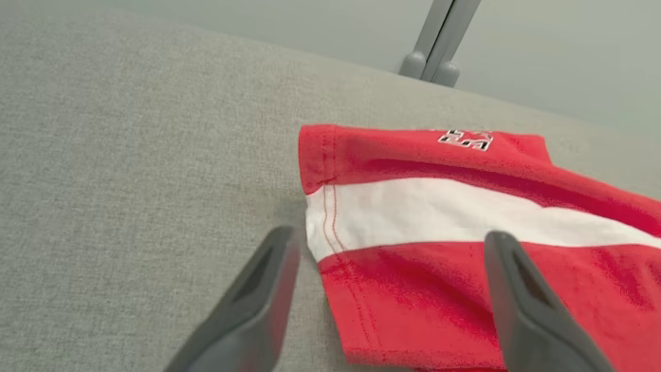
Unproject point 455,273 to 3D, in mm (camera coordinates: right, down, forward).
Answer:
(61, 42, 215)

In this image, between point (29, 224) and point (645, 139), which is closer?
point (29, 224)

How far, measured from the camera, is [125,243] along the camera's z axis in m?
0.238

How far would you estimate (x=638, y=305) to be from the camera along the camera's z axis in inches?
8.28

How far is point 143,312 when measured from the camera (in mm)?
215

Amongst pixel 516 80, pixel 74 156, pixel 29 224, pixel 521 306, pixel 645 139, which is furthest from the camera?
pixel 516 80

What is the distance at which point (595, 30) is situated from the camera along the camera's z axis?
2.586 ft

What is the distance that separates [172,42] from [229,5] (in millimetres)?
398

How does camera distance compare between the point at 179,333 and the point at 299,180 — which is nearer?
the point at 179,333

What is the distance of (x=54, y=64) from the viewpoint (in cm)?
32.6

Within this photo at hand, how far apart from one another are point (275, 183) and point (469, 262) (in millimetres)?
132

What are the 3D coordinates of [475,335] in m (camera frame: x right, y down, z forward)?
(0.070, 0.072, 0.212)

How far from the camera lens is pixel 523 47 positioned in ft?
2.659

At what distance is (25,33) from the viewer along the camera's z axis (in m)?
0.346

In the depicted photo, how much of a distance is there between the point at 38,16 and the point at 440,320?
0.361 meters

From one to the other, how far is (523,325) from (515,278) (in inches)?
0.46

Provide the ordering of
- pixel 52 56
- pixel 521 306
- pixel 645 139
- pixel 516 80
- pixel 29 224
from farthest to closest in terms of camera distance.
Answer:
pixel 516 80 > pixel 645 139 > pixel 52 56 > pixel 29 224 > pixel 521 306

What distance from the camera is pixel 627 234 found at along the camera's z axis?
0.736 ft

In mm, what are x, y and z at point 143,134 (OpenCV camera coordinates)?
(-112, -31, 295)

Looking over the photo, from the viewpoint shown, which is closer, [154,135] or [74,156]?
[74,156]

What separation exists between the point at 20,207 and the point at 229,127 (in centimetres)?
12.7

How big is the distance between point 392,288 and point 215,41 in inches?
11.15

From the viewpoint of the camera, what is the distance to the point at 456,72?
2.741 feet
